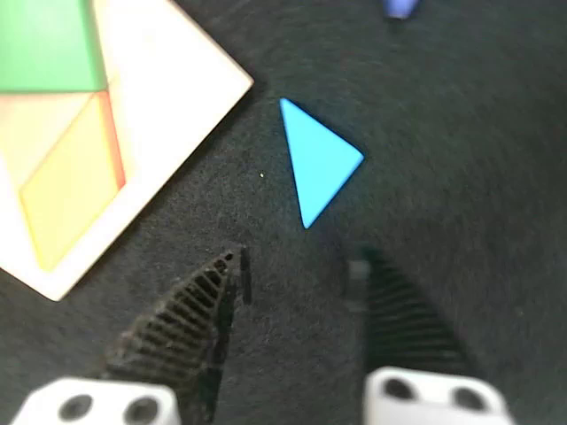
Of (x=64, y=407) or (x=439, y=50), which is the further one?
(x=439, y=50)

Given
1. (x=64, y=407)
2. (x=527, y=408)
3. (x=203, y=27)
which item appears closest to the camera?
(x=64, y=407)

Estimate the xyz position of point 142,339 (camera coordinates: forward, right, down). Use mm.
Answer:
(91, -31, 30)

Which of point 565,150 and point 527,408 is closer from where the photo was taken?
point 565,150

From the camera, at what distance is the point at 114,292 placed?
173mm

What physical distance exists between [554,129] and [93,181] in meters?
0.17

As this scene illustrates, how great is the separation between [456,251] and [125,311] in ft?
0.48

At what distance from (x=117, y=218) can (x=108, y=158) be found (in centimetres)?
2.4

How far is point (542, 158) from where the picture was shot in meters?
0.16

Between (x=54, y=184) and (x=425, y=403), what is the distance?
0.14 m

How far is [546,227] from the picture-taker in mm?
173

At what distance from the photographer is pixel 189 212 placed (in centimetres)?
16.1

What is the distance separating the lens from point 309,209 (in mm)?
159

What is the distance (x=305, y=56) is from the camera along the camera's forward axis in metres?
0.14

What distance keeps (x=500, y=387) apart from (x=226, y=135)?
0.627 ft

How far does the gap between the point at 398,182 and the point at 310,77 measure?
0.179 ft

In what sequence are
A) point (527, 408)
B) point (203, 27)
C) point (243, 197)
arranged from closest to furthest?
point (203, 27)
point (243, 197)
point (527, 408)

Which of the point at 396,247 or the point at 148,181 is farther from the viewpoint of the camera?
the point at 396,247

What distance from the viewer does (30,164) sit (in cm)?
14.3

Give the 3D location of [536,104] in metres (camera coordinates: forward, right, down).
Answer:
(0.152, 0.097, -0.038)

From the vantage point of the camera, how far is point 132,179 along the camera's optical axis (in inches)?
5.89

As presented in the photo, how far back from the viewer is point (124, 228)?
0.16 m

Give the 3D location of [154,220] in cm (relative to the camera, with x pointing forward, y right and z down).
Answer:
(16.1, -4.9, 0.5)
